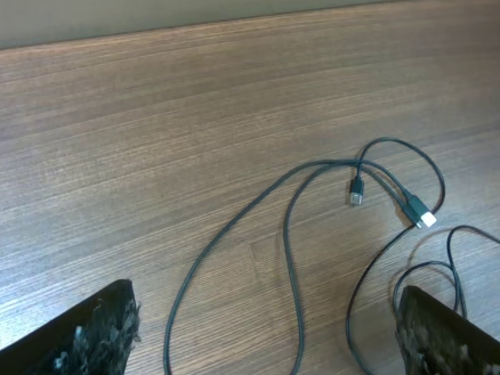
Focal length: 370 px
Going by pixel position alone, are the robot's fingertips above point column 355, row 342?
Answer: Yes.
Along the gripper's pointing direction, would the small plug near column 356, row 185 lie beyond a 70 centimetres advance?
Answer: No.
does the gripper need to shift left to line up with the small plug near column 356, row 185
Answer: No.
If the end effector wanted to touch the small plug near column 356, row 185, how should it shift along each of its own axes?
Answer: Right: 9.9 centimetres; down: 13.4 centimetres; forward: 31.2 centimetres.
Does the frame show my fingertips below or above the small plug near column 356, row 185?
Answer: Below.
